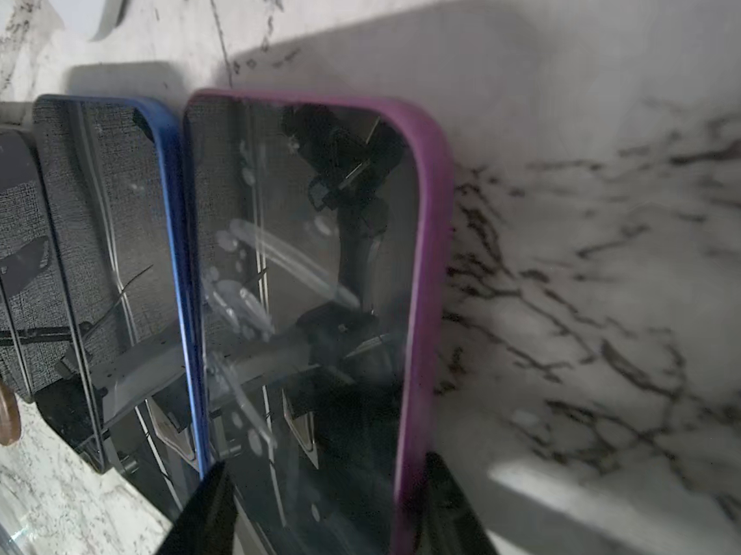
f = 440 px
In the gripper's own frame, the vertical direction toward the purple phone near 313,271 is up.
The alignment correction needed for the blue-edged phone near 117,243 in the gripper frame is 2.2 inches to the left and 1.1 inches up.
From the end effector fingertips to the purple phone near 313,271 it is 1.8 inches.
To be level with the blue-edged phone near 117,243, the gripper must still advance 2.2 inches.
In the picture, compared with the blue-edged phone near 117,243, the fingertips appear lower.
